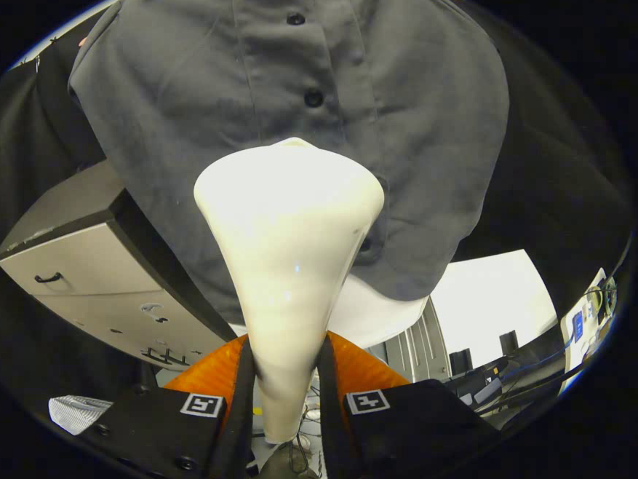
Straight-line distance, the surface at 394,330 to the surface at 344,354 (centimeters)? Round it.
29
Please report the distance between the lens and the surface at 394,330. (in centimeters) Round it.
35
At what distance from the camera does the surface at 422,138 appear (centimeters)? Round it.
20
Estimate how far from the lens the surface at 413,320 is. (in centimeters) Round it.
35
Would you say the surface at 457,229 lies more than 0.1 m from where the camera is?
Yep
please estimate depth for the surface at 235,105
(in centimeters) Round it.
16
